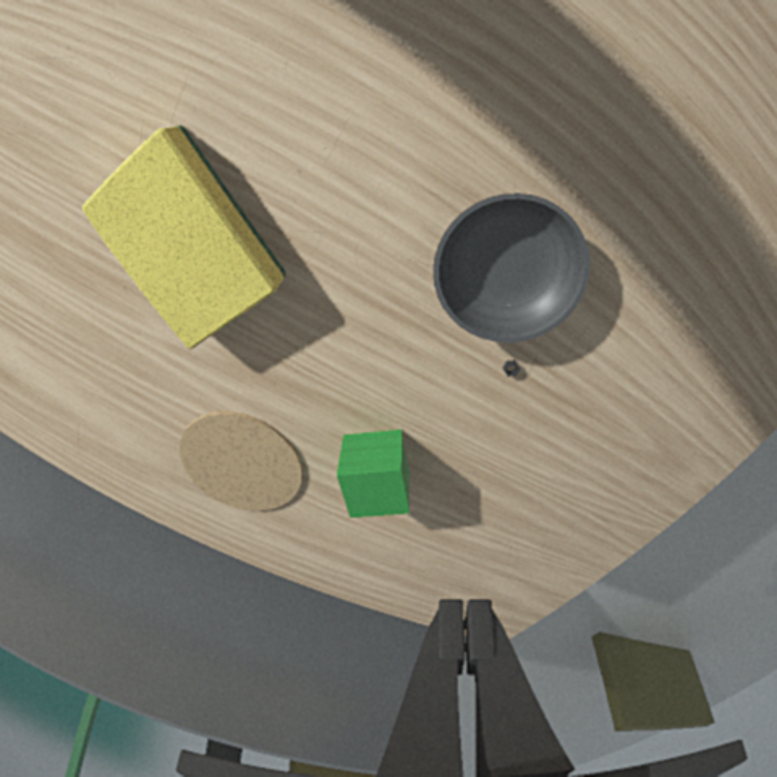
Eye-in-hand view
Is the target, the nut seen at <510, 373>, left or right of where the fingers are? Right
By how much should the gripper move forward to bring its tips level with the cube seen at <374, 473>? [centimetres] 15.4 cm
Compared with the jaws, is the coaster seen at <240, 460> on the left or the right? Left
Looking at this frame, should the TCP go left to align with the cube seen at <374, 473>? Yes
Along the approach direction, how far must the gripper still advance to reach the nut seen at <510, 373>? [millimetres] 197 mm
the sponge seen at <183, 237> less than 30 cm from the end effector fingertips Yes
